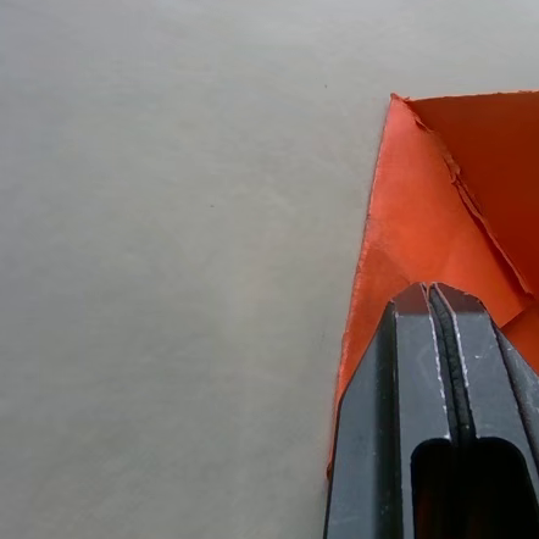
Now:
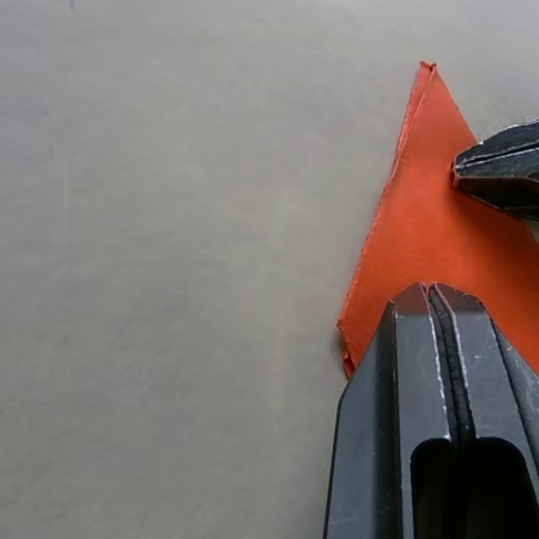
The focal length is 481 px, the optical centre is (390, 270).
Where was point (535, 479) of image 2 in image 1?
on the gripper
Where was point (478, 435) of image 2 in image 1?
on the gripper
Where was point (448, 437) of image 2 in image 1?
on the gripper
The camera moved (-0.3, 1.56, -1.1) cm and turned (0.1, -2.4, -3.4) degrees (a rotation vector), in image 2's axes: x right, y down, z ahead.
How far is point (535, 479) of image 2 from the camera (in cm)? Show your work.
Match in image 1: it moves with the camera, so can't triangulate
Depth by eye ≈ 5.6 cm
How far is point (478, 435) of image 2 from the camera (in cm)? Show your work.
Match in image 1: it moves with the camera, so can't triangulate
Depth by eye ≈ 5.8 cm
